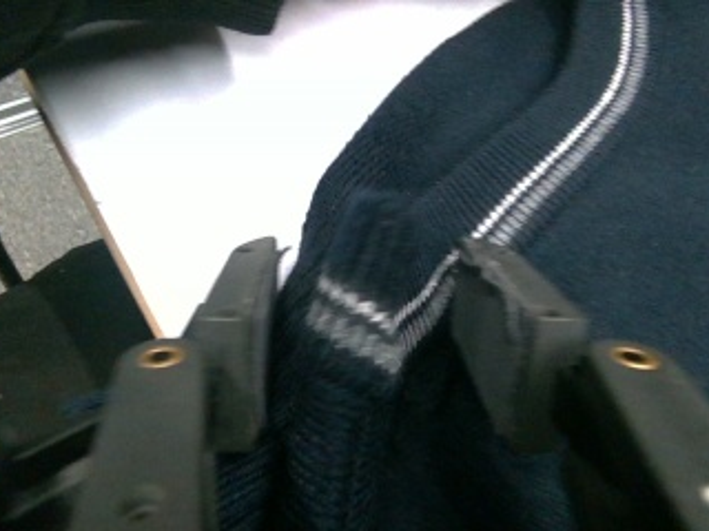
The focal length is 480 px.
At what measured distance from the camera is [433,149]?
0.408 ft

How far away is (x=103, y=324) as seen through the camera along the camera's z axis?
16.0 centimetres

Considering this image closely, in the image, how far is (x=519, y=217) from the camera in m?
0.104

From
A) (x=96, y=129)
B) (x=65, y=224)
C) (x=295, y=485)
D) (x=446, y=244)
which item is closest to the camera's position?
(x=295, y=485)

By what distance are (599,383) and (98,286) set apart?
0.162 m

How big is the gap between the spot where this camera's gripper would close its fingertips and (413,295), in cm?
2.0

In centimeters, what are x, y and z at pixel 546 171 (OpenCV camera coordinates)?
(4.3, -2.1, 11.1)

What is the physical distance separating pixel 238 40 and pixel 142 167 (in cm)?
5.5

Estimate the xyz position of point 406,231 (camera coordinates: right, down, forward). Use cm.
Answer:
(1.0, -0.7, 9.6)

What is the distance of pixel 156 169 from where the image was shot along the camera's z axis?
5.11 inches

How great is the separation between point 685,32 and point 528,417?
0.535ft

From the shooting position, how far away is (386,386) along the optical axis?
8.3 cm

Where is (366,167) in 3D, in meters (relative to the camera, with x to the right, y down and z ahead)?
(0.003, -0.023, 0.113)

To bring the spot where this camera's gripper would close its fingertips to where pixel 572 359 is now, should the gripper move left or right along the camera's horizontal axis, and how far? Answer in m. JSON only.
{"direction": "right", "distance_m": 0.030}

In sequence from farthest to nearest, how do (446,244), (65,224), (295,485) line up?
1. (65,224)
2. (446,244)
3. (295,485)

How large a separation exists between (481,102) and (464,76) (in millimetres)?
13

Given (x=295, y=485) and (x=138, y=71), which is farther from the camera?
(x=138, y=71)

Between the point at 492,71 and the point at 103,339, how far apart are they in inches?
6.00

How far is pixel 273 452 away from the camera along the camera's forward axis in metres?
0.079

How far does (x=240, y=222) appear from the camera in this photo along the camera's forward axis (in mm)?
127

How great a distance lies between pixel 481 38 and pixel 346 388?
0.132 meters

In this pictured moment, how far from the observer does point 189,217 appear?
0.125 m

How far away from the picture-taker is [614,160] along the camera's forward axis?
0.398ft

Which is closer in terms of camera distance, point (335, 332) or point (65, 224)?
point (335, 332)

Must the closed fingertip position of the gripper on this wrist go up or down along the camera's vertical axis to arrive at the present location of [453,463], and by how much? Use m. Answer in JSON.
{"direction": "down", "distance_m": 0.029}

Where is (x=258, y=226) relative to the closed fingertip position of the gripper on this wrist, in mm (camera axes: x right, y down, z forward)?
(-29, -17, 15)

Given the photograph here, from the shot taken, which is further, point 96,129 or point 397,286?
point 96,129
